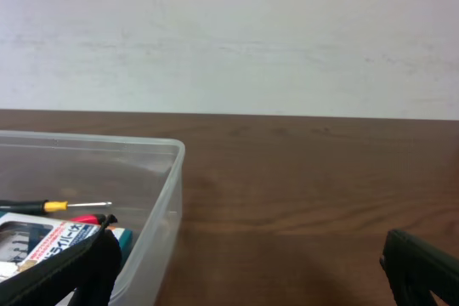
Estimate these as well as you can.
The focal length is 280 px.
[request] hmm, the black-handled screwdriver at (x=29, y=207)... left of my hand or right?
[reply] left
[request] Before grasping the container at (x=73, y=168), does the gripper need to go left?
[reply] yes
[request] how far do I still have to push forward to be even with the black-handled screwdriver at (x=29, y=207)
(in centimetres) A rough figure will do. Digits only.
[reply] 18
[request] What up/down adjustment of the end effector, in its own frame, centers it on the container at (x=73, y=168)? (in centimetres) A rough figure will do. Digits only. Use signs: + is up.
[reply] -8
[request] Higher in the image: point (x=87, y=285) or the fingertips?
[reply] the fingertips
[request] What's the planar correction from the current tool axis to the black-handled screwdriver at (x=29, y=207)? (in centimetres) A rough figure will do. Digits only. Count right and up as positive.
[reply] [-25, -12]
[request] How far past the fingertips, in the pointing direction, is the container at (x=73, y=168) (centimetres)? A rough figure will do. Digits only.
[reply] 20
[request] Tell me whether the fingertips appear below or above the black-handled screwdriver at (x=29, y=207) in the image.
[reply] below
